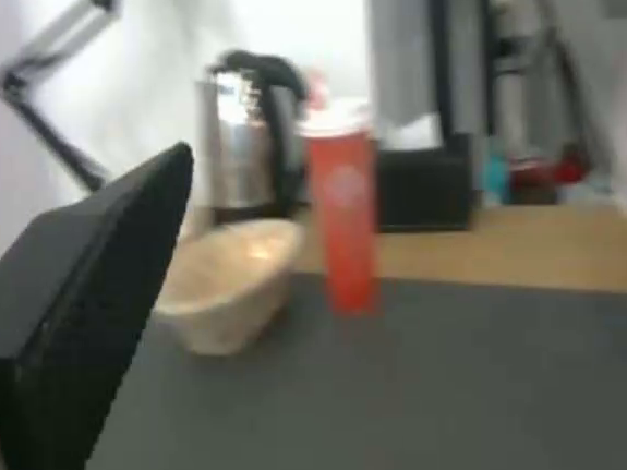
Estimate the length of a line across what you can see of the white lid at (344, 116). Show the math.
Real span ~ 8.0 cm
Opposite edges: (301, 120), (370, 115)
Apparent span = sqrt((370 - 301)**2 + (120 - 115)**2) = 69 px
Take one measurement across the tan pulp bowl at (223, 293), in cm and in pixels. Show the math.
Real span ~ 17.1 cm
Opposite edges: (202, 353), (250, 221)
Apparent span = sqrt((250 - 202)**2 + (353 - 221)**2) = 140 px
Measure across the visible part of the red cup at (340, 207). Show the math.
Real span ~ 7.2 cm
Opposite edges: (314, 211), (374, 202)
Apparent span = sqrt((374 - 314)**2 + (211 - 202)**2) = 61 px
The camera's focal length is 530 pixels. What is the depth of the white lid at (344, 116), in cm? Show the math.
Distance = focal length * real span / apparent span = 530 * 8.0 / 69 = 61.4 cm
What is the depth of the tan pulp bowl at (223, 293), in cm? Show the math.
Distance = focal length * real span / apparent span = 530 * 17.1 / 140 = 64.7 cm
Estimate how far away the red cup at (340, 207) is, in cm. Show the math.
Distance = focal length * real span / apparent span = 530 * 7.2 / 61 = 62.6 cm
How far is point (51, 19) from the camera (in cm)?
117.2
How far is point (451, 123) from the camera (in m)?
1.034
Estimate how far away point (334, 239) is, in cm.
62.6
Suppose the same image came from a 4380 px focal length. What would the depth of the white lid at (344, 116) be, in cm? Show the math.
Distance = focal length * real span / apparent span = 4380 * 8.0 / 69 = 507.8 cm
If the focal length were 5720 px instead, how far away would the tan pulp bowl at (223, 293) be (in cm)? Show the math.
Distance = focal length * real span / apparent span = 5720 * 17.1 / 140 = 698.7 cm
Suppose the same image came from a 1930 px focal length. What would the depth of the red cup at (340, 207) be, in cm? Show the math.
Distance = focal length * real span / apparent span = 1930 * 7.2 / 61 = 227.8 cm
